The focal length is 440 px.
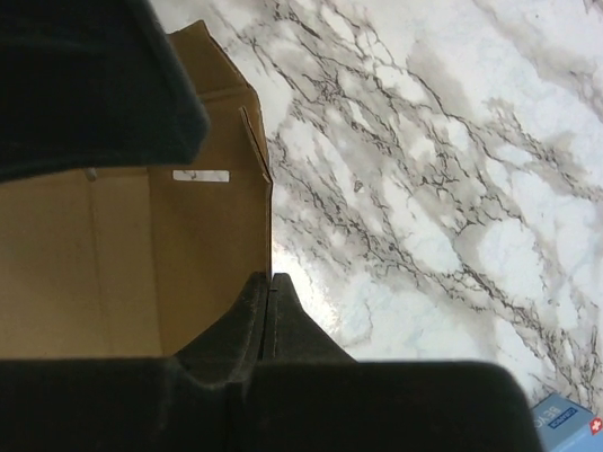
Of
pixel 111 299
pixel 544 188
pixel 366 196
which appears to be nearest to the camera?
pixel 111 299

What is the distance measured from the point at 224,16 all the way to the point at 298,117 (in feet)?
0.200

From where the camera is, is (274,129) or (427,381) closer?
(427,381)

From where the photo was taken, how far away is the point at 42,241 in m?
0.188

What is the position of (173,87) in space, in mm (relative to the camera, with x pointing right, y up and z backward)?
(-24, 26, -82)

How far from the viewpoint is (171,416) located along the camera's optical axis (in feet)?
0.132

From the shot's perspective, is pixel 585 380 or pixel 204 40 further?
pixel 585 380

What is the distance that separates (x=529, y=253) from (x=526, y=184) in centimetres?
4.5

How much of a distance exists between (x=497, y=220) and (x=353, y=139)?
0.367 feet

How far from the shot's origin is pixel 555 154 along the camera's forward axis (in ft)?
0.960

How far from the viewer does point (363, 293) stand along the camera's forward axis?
25.5 cm

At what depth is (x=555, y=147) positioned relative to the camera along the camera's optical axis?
29.2 centimetres

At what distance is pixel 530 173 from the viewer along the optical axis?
0.287 metres

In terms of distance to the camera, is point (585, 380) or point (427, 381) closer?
point (427, 381)

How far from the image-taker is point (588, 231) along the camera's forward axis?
309mm

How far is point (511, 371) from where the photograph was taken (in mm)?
298

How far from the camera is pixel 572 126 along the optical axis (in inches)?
11.62

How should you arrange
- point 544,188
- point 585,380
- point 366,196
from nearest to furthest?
point 366,196
point 544,188
point 585,380

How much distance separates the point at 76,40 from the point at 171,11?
16.1 cm

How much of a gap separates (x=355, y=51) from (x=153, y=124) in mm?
180

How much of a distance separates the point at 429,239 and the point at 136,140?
0.212 m

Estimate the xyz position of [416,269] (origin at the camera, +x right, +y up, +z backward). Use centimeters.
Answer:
(6.8, -2.6, -26.5)

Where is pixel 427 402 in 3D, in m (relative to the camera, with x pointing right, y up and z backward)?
(0.009, -0.013, -0.032)
